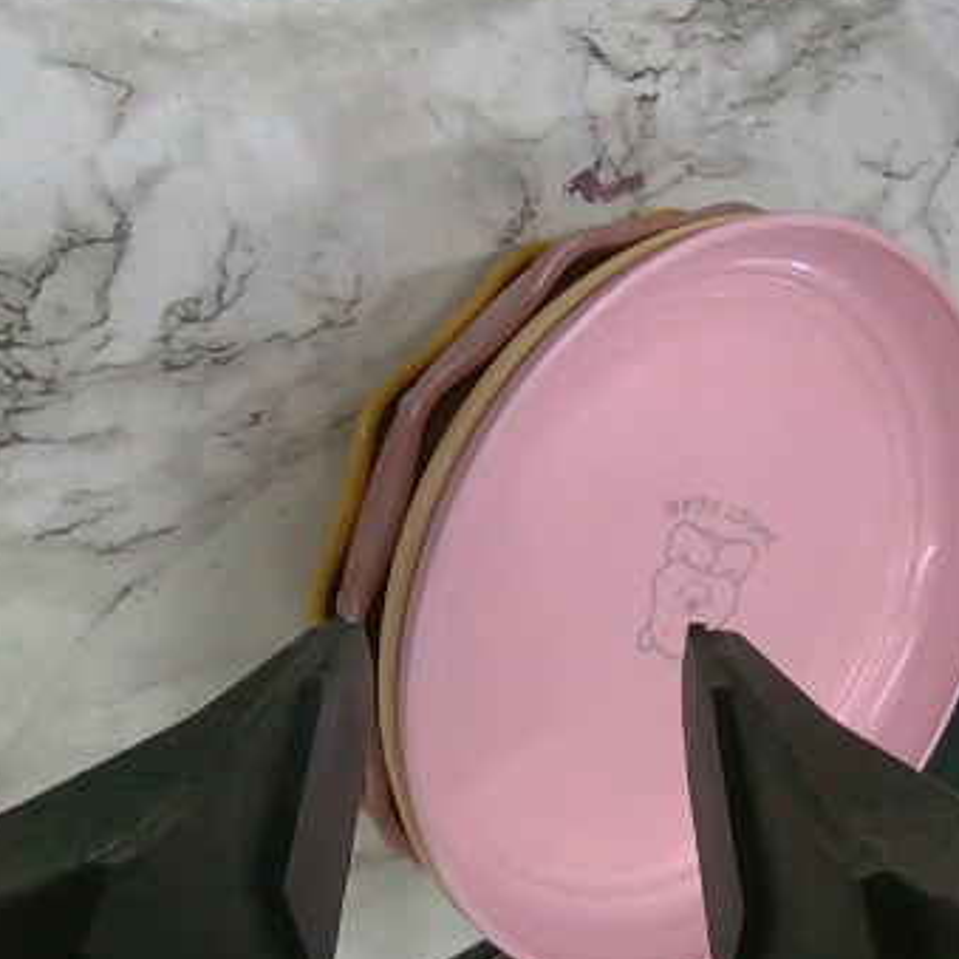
<question>I'd like the distance from the camera to the pink plate seen at [751, 445]. Answer in a sentence.</question>
<answer>The camera is 29.0 centimeters from the pink plate seen at [751, 445].</answer>
<question>Does the pink plate seen at [751, 445] lie left or right of the jaws? Tell me briefly.</question>
<answer>The pink plate seen at [751, 445]? right.</answer>
